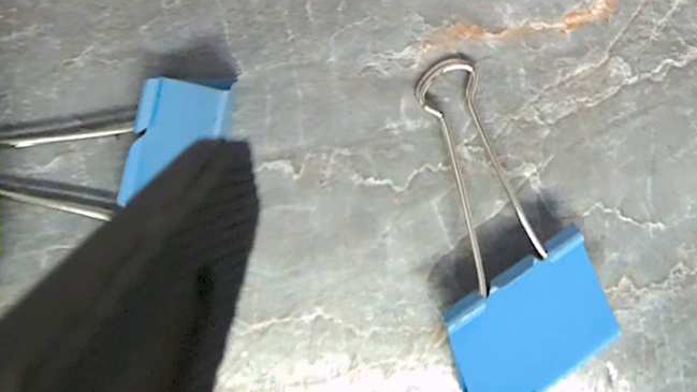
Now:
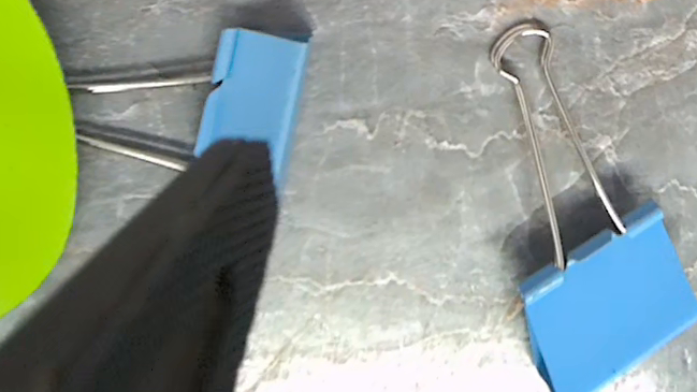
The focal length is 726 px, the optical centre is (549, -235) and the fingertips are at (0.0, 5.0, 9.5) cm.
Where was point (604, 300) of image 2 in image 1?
[527, 324]
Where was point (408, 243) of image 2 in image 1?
[334, 278]
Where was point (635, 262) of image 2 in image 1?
[555, 285]
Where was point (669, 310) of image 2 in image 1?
[589, 330]
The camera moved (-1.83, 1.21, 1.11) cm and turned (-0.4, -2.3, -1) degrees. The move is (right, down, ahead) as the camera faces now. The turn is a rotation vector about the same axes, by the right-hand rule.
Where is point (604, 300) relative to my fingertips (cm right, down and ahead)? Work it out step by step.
In image 1: (527, 324)
Lens distortion: small
With the camera's turn undone = (527, 324) rotated by (0.4, 2.3, 1) degrees = (547, 315)
Parallax in x = 547 - 604 = -57 px
Pixels from centre = 547 - 549 = -2 px
Depth = (focal length * move right - pixels from centre * move ahead) / parallax = (726 * (-1.83) - (-2) * 1.11) / (-57) = (-1328.58 - (-2.22)) / (-57) = -1326.36 / (-57) = 23.3 cm
Right of the camera ~ 1.8 cm
Down from the camera ~ 16.1 cm
Offset = (right, down, depth) - fingertips = (1.8, 16.1, 23.3) - (0.0, 5.0, 9.5) = (1.8, 11.1, 13.8) cm
If I closed now, would that point be between the fingertips? no
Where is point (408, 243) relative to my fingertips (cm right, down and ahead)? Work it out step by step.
In image 1: (334, 278)
Lens distortion: small
With the camera's turn undone = (334, 278) rotated by (0.4, 2.3, 1) degrees = (358, 261)
Parallax in x = 358 - 408 = -50 px
Pixels from centre = 358 - 549 = -191 px
Depth = (focal length * move right - pixels from centre * move ahead) / parallax = (726 * (-1.83) - (-191) * 1.11) / (-50) = (-1328.58 - (-212.01)) / (-50) = -1116.57 / (-50) = 22.3 cm
Right of the camera ~ -4.4 cm
Down from the camera ~ 13.7 cm
Offset = (right, down, depth) - fingertips = (-4.4, 13.7, 22.3) - (0.0, 5.0, 9.5) = (-4.4, 8.7, 12.8) cm
If I closed now, would that point be between the fingertips? no
